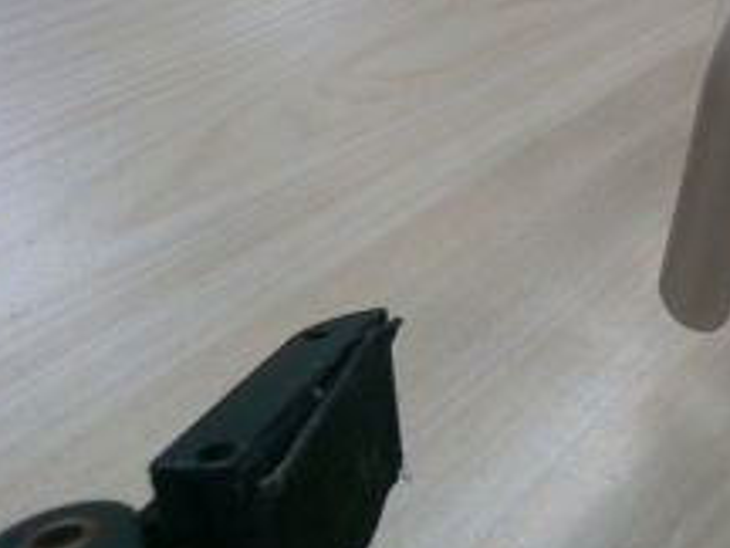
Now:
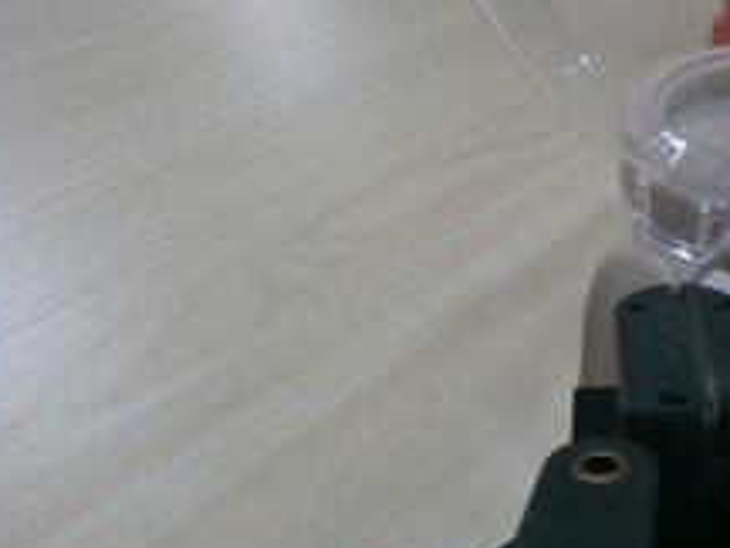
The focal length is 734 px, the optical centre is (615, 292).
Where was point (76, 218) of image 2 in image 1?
[84, 42]
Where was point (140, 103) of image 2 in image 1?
out of view
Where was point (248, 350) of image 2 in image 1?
[282, 178]
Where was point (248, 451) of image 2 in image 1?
[287, 277]
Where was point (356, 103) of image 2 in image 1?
out of view
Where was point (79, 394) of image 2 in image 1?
[98, 212]
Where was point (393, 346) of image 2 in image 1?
[441, 183]
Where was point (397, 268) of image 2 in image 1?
[440, 108]
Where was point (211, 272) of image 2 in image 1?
[237, 102]
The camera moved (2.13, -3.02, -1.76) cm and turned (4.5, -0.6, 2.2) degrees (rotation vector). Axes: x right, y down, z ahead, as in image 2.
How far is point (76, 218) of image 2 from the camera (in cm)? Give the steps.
In image 1: (84, 42)
Lens distortion: small
Without the rotation = (84, 42) rotated by (-4.5, 0.6, -2.2) degrees = (99, 126)
Parallax in y = 126 - 218 = -92 px
Pixels from centre = 126 - 292 = -166 px
Depth = (focal length × move down - pixels from centre × move ahead) / parallax = (734 × (-3.02) - (-166) × (-1.76)) / (-92) = (-2216.68 - 292.16) / (-92) = -2508.84 / (-92) = 27.3 cm
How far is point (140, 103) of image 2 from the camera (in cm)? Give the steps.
In image 1: out of view, so can't triangulate
Estimated depth ≈ 32.9 cm
